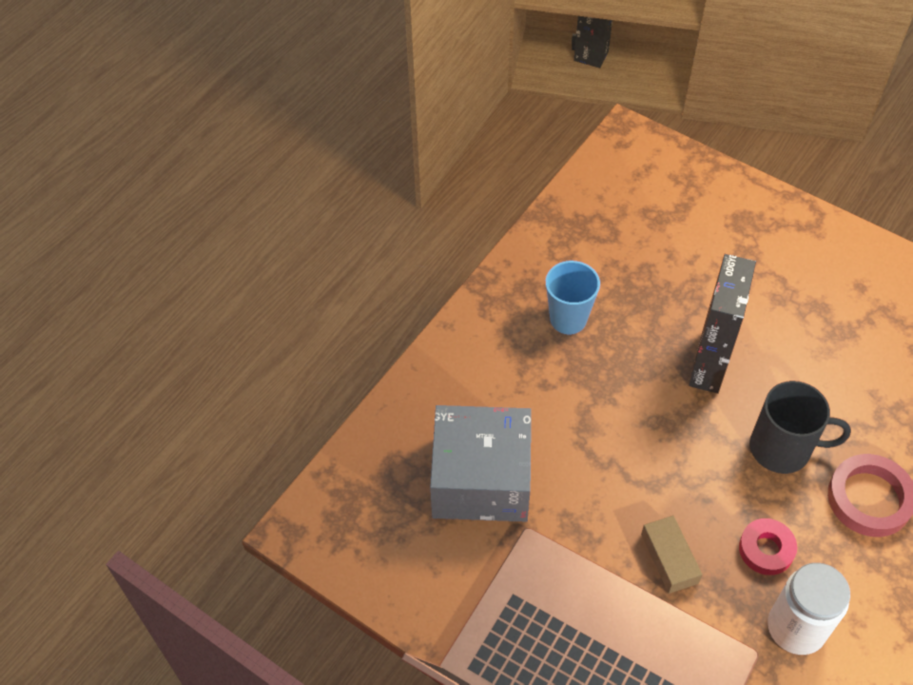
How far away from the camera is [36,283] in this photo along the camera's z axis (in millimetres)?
2703

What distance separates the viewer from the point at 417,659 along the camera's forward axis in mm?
1258

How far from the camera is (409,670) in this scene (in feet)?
7.21

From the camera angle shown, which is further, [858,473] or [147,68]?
[147,68]

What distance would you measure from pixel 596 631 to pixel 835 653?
0.29 meters

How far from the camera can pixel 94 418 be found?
2.50m

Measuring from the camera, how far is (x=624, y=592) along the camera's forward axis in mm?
1489

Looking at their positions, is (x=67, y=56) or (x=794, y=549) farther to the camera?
(x=67, y=56)

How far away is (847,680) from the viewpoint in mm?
1437

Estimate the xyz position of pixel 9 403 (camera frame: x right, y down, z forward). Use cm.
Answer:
(-94.6, 13.0, 252.6)

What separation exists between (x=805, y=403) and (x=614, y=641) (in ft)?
1.35

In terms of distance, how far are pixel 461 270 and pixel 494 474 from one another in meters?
1.26

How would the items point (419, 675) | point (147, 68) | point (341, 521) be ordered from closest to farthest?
1. point (341, 521)
2. point (419, 675)
3. point (147, 68)

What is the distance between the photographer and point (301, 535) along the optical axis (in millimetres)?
1550

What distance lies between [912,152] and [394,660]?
175.2 cm

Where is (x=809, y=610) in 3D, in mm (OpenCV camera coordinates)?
(402, 305, 1357)

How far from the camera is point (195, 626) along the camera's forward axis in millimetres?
1255
